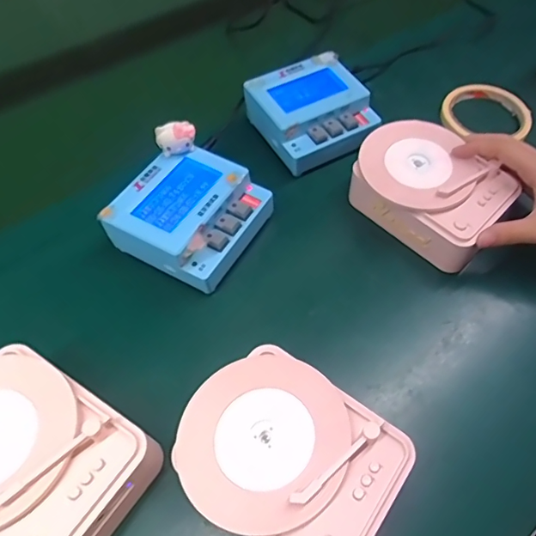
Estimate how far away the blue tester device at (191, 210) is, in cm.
40.3
